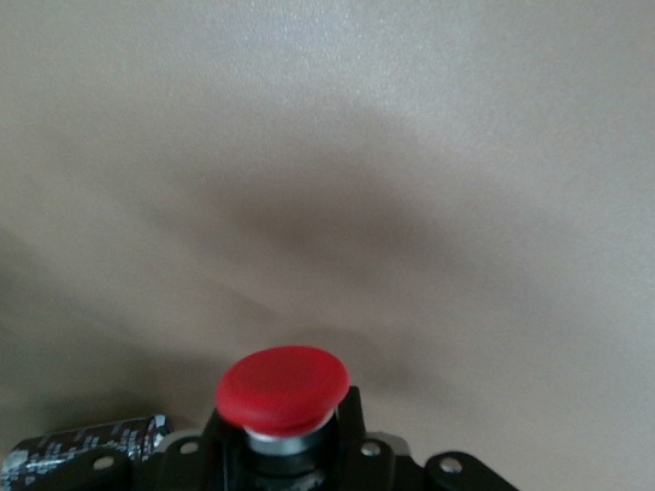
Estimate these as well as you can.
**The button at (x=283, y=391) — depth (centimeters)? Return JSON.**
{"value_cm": 12.7}

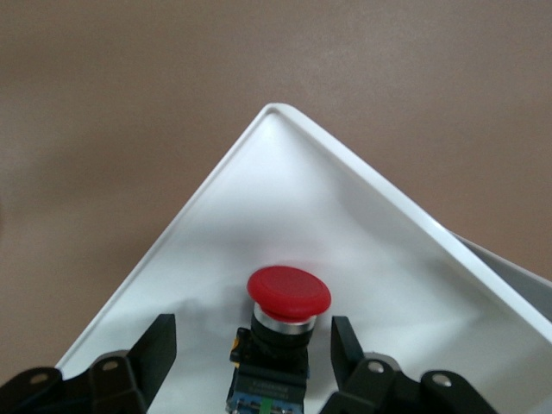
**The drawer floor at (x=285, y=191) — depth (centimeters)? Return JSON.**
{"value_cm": 15.5}

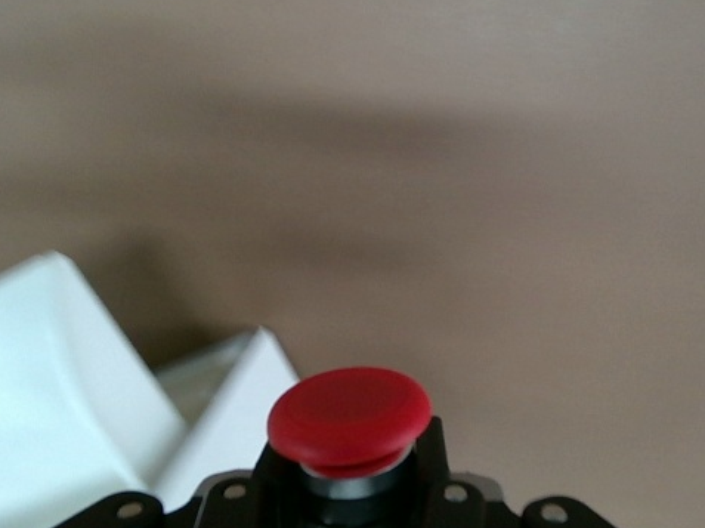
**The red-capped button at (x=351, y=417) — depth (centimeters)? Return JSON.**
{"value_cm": 13.1}

